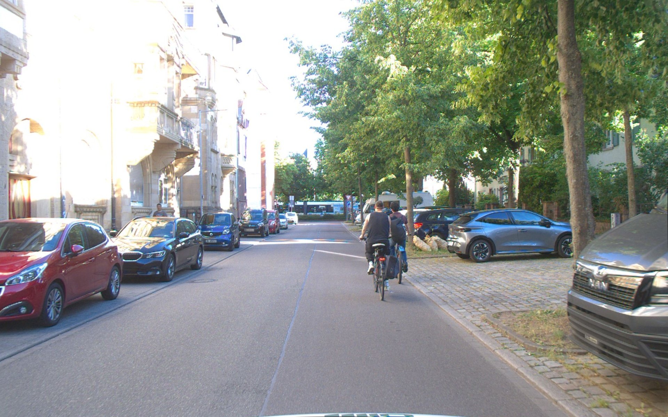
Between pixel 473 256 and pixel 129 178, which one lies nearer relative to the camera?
pixel 473 256

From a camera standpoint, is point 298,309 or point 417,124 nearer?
point 298,309

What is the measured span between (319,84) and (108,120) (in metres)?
7.42

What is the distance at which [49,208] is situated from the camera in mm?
15505

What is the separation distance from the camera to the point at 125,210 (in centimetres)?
2013

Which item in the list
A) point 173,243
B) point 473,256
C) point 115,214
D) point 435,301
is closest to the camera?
point 435,301

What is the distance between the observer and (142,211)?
71.3 feet

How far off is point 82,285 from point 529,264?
11.0m

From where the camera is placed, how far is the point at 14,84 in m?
13.7

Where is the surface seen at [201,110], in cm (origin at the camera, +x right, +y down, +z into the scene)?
(-852, -560, 3483)

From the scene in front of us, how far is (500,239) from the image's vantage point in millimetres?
16015

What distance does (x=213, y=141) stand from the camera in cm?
3706

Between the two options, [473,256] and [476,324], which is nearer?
[476,324]

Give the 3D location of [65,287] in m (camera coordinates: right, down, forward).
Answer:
(-4.03, 1.16, 8.28)

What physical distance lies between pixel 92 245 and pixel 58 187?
743 cm

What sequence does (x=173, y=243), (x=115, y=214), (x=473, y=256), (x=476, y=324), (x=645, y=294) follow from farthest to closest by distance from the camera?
(x=115, y=214) > (x=473, y=256) > (x=173, y=243) > (x=476, y=324) > (x=645, y=294)

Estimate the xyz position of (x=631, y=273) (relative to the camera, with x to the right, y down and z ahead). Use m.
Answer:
(2.24, 0.50, 4.32)

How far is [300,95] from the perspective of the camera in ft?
64.8

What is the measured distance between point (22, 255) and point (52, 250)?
0.39 m

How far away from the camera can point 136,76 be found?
24.0m

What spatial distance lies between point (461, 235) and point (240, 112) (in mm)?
35222

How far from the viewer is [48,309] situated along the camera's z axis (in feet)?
25.5

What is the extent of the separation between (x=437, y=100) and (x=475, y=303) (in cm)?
1157
